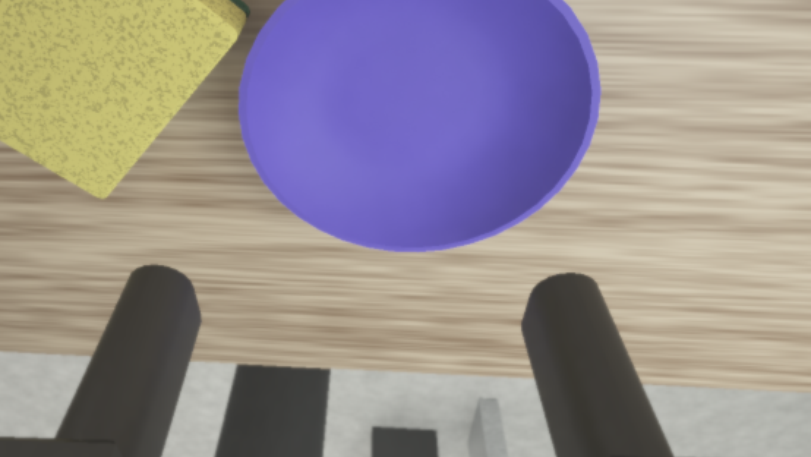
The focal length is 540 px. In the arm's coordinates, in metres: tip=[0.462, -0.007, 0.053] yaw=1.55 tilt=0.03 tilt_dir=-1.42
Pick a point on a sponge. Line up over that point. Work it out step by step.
Sponge: pixel (94, 40)
Going straight down, the gripper lands at: (371, 55)
Offset right in the picture ~ -0.099 m
Offset up in the picture ~ 0.014 m
Picture right, in the arm's axes = (cos(yaw), sin(yaw)) = (cos(1.55), sin(1.55)) = (0.021, 1.000)
Picture up, in the arm's axes = (-sin(yaw), cos(yaw)) = (-1.000, 0.021)
Move = offset right * picture right + offset up * picture up = -0.099 * (0.021, 1.000) + 0.014 * (-1.000, 0.021) = (-0.016, -0.099) m
Goal = tip + move = (0.462, -0.007) + (-0.016, -0.099) = (0.446, -0.106) m
Distance to move = sqrt((-0.016)**2 + (-0.099)**2) = 0.100 m
Lined up before moving (within 0.02 m)? 0.100 >= 0.02, so no
